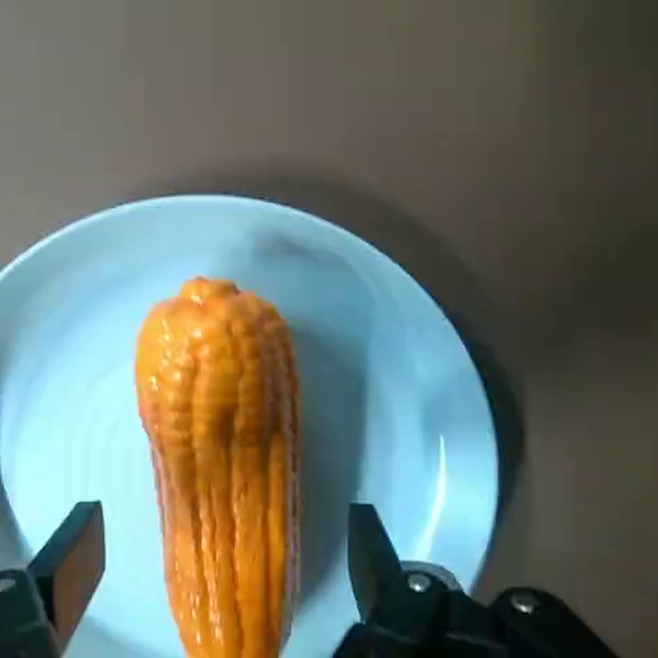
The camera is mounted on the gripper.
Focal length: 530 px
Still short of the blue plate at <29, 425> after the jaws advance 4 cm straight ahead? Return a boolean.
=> false
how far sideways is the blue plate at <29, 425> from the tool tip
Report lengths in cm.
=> 7 cm to the left
